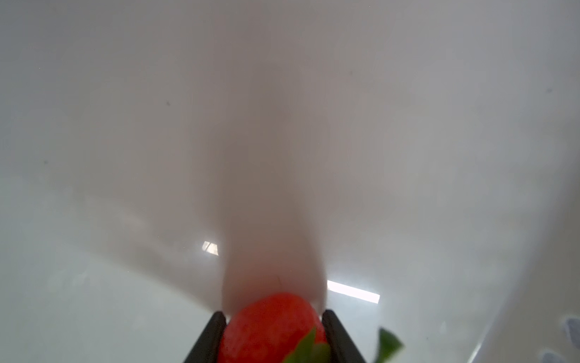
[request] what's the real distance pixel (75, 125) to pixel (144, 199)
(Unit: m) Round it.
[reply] around 0.03 m
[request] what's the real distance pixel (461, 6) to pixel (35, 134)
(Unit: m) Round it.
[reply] around 0.13 m
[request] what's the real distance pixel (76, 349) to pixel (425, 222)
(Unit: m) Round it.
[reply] around 0.16 m
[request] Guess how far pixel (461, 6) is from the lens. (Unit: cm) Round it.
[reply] around 7 cm
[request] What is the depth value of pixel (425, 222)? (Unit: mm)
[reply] around 86 mm
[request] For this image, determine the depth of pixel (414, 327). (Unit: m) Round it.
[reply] around 0.10 m
